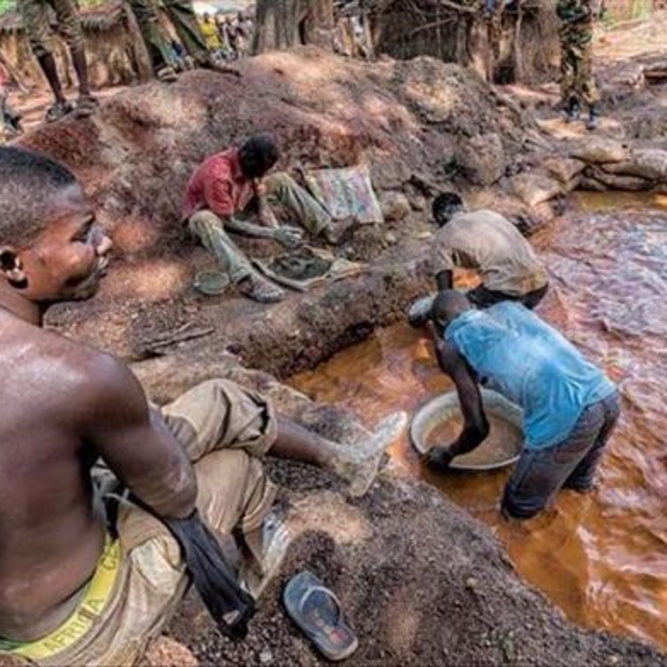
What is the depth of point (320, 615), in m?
2.02
